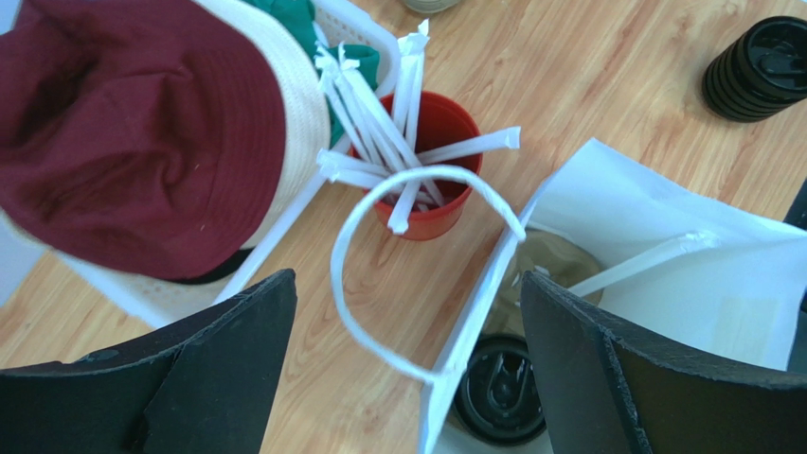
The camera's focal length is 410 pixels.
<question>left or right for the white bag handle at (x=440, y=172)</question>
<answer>right</answer>
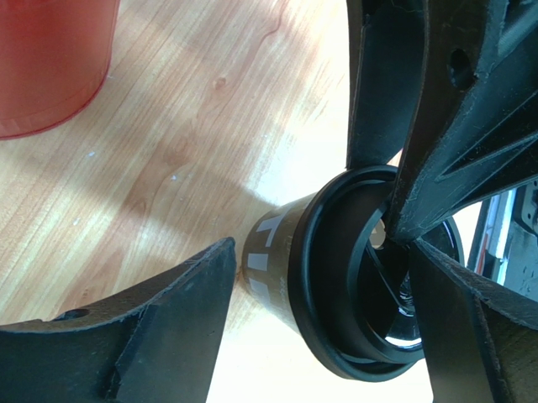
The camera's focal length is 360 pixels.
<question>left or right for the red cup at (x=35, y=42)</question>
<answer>left</answer>
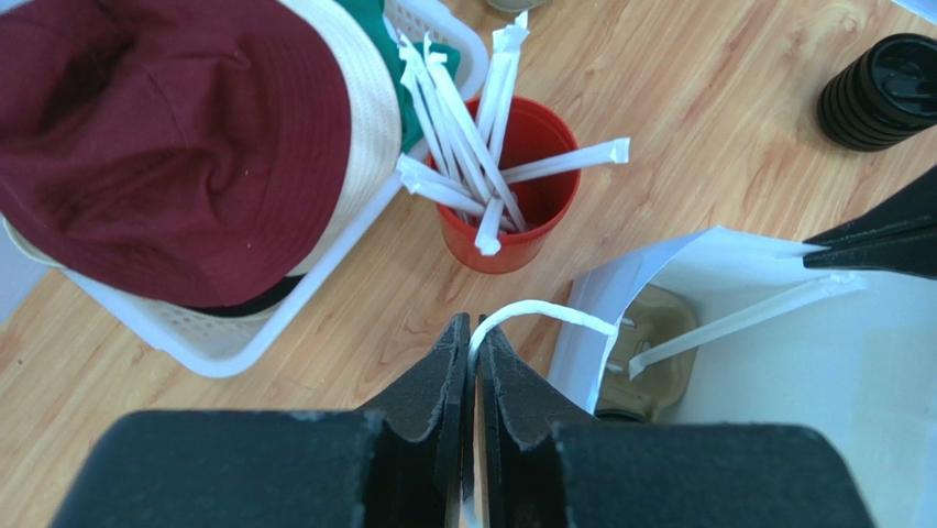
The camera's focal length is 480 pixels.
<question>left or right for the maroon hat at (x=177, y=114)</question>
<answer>left</answer>
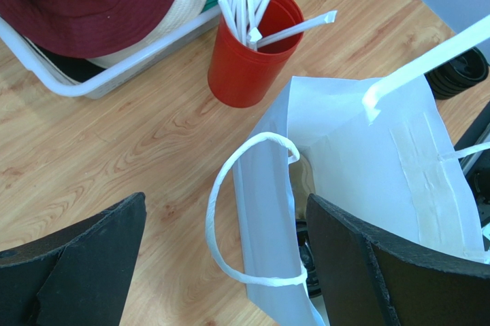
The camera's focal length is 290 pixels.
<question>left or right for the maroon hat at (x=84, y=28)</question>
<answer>left</answer>
